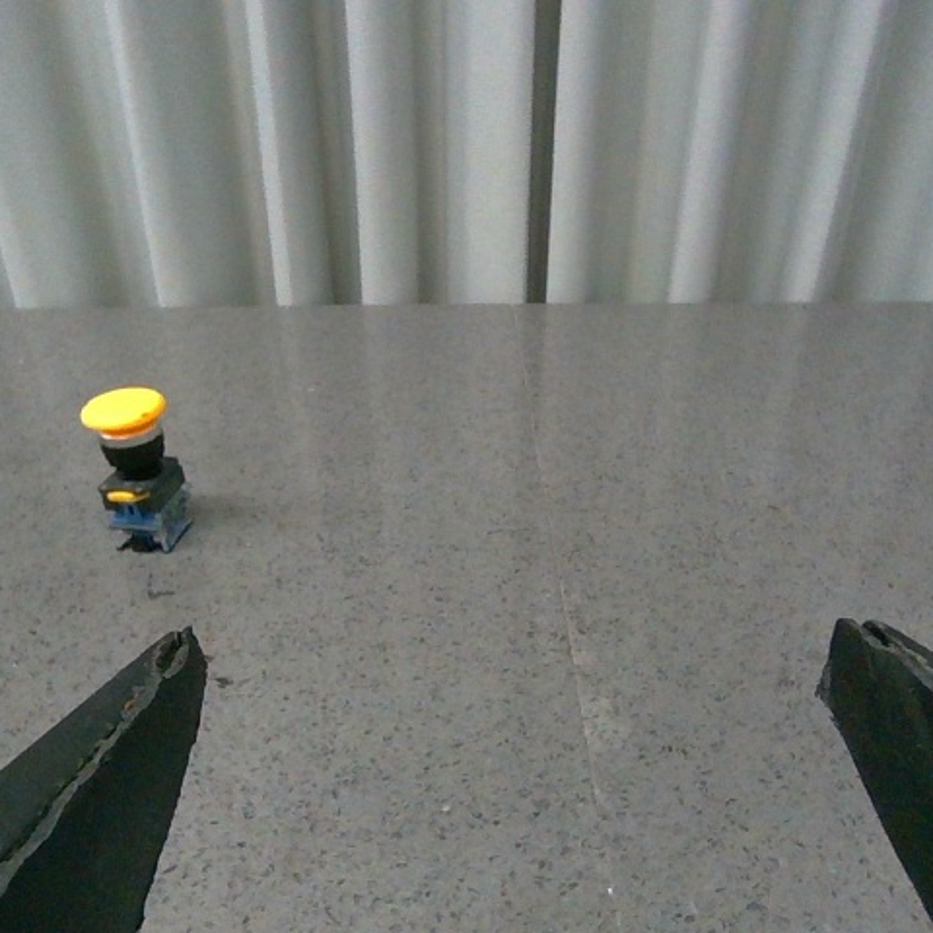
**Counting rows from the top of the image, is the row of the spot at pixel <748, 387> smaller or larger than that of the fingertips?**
smaller

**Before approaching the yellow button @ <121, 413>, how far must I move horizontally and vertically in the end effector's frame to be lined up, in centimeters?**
15.1cm left and 8.3cm down

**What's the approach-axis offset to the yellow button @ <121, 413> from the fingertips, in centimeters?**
about 24.6cm

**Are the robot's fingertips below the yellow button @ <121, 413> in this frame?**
yes

